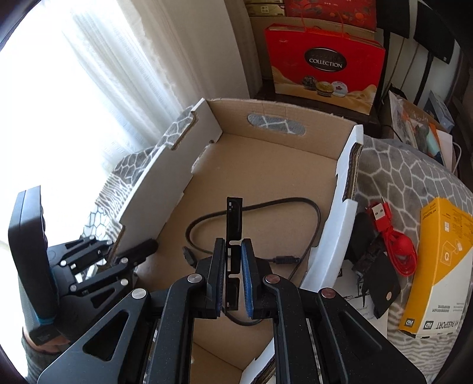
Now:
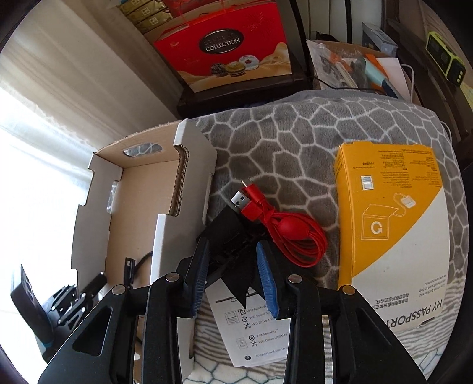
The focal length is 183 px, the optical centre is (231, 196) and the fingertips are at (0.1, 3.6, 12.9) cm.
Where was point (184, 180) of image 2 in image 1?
[355, 177]
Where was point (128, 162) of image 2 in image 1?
[238, 127]
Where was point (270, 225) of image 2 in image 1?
[388, 238]
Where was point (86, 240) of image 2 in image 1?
[152, 193]
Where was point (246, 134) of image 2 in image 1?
[369, 158]
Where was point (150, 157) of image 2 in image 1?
[276, 135]
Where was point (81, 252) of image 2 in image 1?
[140, 206]
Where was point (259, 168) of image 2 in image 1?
[378, 190]
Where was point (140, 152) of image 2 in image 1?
[268, 124]
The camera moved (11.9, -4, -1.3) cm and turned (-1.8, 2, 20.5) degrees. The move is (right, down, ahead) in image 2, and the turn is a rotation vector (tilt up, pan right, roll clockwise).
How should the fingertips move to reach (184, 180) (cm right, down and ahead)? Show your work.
Match in image 1: (355, 177)
Lens distortion: too large to triangulate
Depth by eye ~ 13.7 cm
Right of the camera = (x - centre x) * depth / focal length = (184 - 231) * 13.7 / 183 = -3.5 cm
Down from the camera = (y - centre y) * depth / focal length = (180 - 196) * 13.7 / 183 = -1.2 cm
Offset = (right, down, depth) - fingertips = (-3.5, -1.2, 13.7) - (0.1, 3.6, 12.9) = (-3.6, -4.8, 0.8) cm
Between the fingers? no
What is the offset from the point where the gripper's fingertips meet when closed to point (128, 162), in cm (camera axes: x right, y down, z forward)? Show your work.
Match in image 1: (238, 127)
Lens distortion: too large to triangulate
Depth by eye ~ 22.8 cm
Right of the camera ~ -14.8 cm
Down from the camera ~ -4.9 cm
Offset = (right, down, depth) - fingertips = (-14.8, -4.9, 22.8) - (0.1, 3.6, 12.9) = (-14.9, -8.5, 9.9) cm
Between the fingers? no
